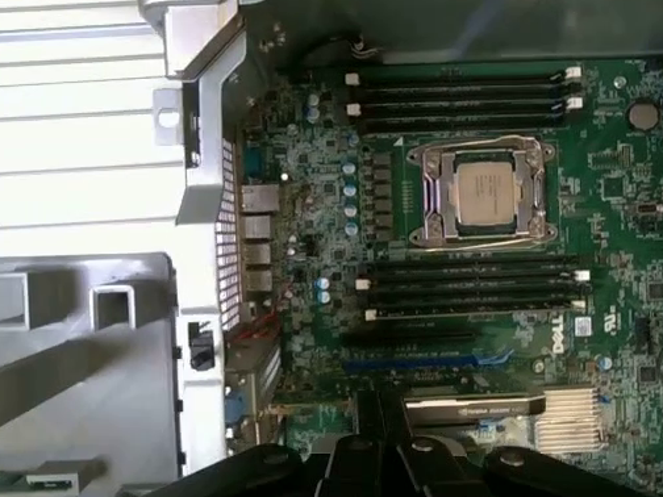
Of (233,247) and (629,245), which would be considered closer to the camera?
(233,247)

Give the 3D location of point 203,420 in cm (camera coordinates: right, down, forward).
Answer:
(-5.2, 6.9, 21.0)

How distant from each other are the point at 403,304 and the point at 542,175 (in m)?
0.13

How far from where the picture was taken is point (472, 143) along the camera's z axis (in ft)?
1.15

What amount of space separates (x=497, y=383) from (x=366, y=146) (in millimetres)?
176

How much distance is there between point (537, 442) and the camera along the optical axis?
0.35 metres

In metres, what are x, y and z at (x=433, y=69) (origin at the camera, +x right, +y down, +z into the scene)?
(0.070, -0.124, 0.355)

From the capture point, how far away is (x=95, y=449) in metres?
0.38

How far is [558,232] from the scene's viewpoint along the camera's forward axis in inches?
13.98

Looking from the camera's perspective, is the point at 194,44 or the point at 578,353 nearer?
the point at 194,44

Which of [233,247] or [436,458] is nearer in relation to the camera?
[436,458]

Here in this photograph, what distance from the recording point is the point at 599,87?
35.3 centimetres

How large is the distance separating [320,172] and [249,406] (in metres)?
0.17

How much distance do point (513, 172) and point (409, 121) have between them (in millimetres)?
79

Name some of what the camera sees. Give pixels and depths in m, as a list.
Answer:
- motherboard (617, 204): 0.354 m
- grey holder (53, 375): 0.332 m
- case wall (204, 257): 0.208 m

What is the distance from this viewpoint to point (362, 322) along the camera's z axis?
0.36 meters

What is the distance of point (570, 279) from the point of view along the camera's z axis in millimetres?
350

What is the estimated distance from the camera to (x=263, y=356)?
0.953 ft
